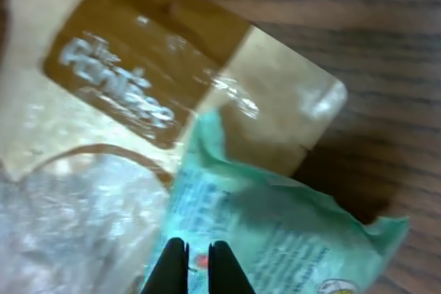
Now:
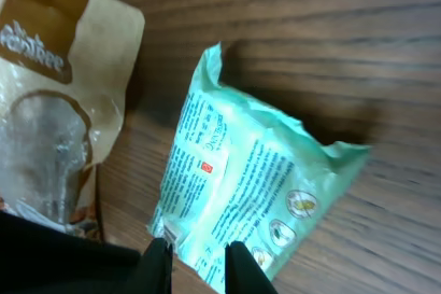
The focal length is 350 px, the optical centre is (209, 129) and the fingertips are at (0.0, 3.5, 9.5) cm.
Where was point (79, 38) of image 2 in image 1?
[218, 90]
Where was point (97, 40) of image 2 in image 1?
[251, 101]
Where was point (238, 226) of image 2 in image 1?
out of view
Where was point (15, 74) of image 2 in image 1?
[73, 113]
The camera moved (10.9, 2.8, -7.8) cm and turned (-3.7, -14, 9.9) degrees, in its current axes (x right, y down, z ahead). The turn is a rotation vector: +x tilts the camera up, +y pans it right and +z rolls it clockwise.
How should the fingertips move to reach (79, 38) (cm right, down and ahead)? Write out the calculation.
In image 1: (218, 90)
Lens distortion: small
Corrected for the turn = (218, 90) rotated by (3.7, 14, -9.9) degrees = (297, 57)
Parallax in x = 297 - 79 = 218 px
Pixels from centre = 297 - 209 = 88 px
Depth = (focal length · move right - pixels from centre · move ahead) / parallax = (350 · 10.9 - 88 · (-7.8)) / 218 = (3815 - (-686.4)) / 218 = 4501.4 / 218 = 20.6 cm
Right of the camera ≈ -7.8 cm
Down from the camera ≈ -5.5 cm
Offset = (right, down, depth) - fingertips = (-7.8, -5.5, 20.6) - (0.0, 3.5, 9.5) = (-7.8, -9.0, 11.1) cm
Would closing now pinch that exact spot? no
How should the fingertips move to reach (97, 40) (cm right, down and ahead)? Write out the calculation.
In image 1: (251, 101)
Lens distortion: small
Corrected for the turn = (251, 101) rotated by (3.7, 14, -9.9) degrees = (335, 61)
Parallax in x = 335 - 97 = 238 px
Pixels from centre = 335 - 209 = 126 px
Depth = (focal length · move right - pixels from centre · move ahead) / parallax = (350 · 10.9 - 126 · (-7.8)) / 238 = (3815 - (-982.8)) / 238 = 4797.8 / 238 = 20.2 cm
Right of the camera = (x - centre x) · depth / focal length = (97 - 209) · 20.2 / 350 = -6.5 cm
Down from the camera = (y - centre y) · depth / focal length = (40 - 129) · 20.2 / 350 = -5.1 cm
Offset = (right, down, depth) - fingertips = (-6.5, -5.1, 20.2) - (0.0, 3.5, 9.5) = (-6.5, -8.6, 10.7) cm
Would closing now pinch that exact spot? no
